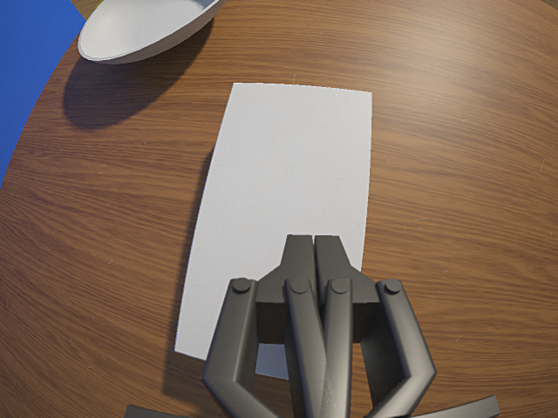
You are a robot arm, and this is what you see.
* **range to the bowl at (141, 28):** 21.2 centimetres.
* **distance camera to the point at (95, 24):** 19.5 centimetres.
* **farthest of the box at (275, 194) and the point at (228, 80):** The point at (228, 80).
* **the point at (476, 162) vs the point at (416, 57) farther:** The point at (416, 57).
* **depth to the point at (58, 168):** 18.5 centimetres.
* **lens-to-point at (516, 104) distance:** 15.3 centimetres.
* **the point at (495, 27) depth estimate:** 17.5 centimetres.
